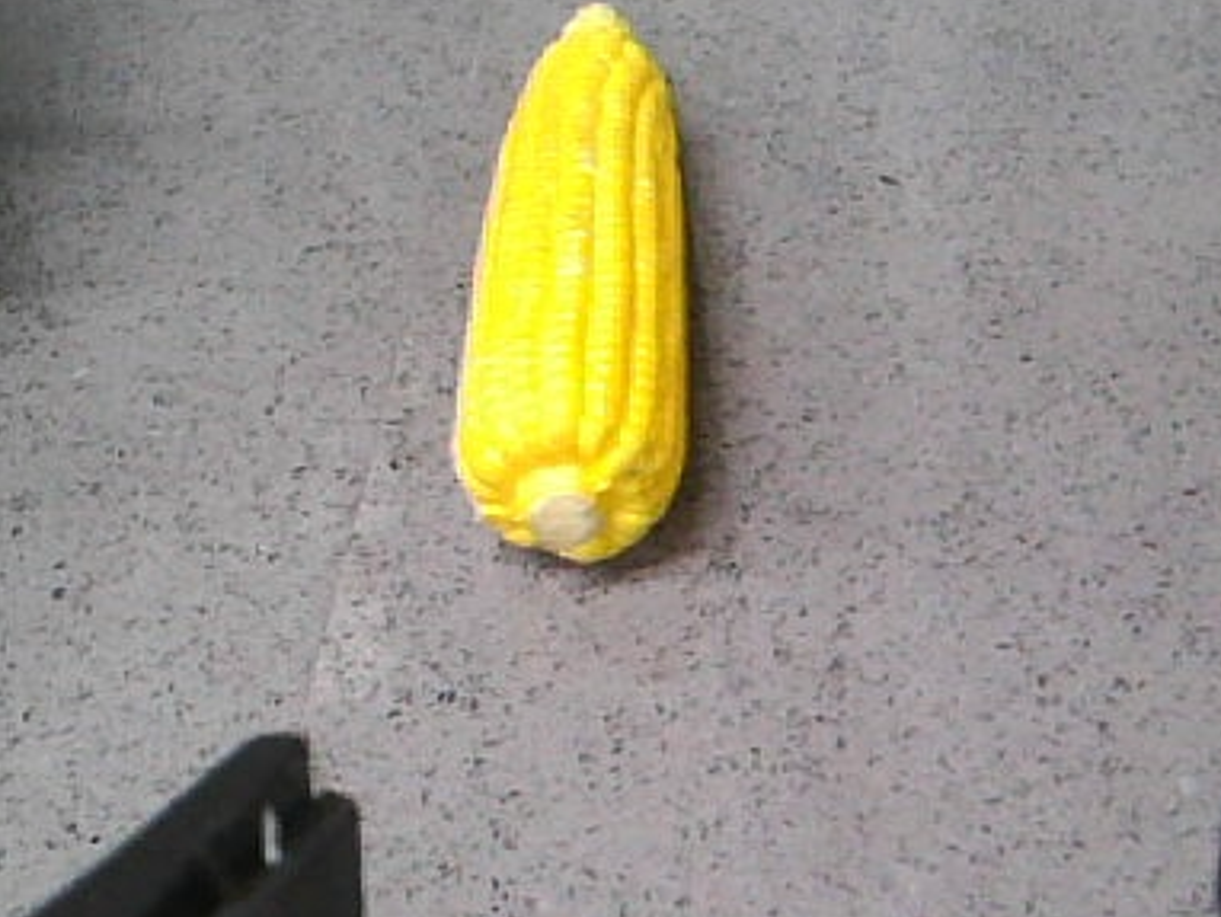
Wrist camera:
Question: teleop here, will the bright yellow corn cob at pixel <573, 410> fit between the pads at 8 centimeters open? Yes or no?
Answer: Yes.

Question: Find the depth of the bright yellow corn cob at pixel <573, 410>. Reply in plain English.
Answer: The estimated depth of the bright yellow corn cob at pixel <573, 410> from the camera is 12.4 inches.

